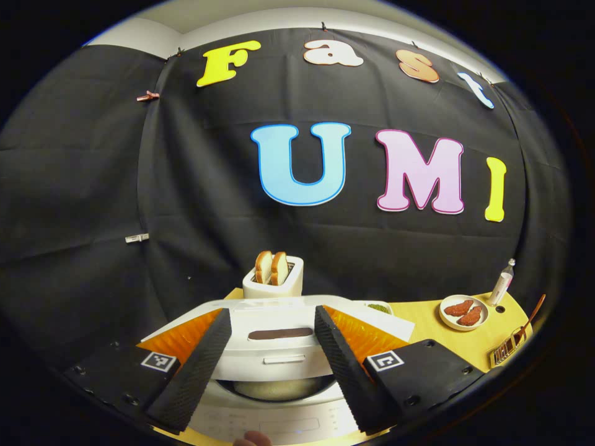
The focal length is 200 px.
Operator: Estimate the distance that separates pixel (169, 257) and pixel (197, 165). Give it in inches.
Robot: 17.1 inches.
Operator: Compared to pixel (419, 324), how much farther from the lens is pixel (285, 78)? Give it in inches.
Robot: 5.0 inches.
Operator: Camera distance of pixel (169, 257)? Give it in inches.
Robot: 26.4 inches.
Operator: Tell me the distance from the camera to pixel (197, 165). Give it in inches.
Robot: 24.9 inches.
Operator: distance pixel (136, 98) and pixel (285, 78)
Give it in inches.
Robot: 25.6 inches.
Operator: Depth to pixel (370, 177), please. Give it in inches.
Robot: 22.8 inches.
Operator: Give me the range from the camera to pixel (403, 312). Give it in inches.
Robot: 19.6 inches.
Operator: What's the depth to pixel (136, 98)? Give it in inches.
Robot: 18.5 inches.
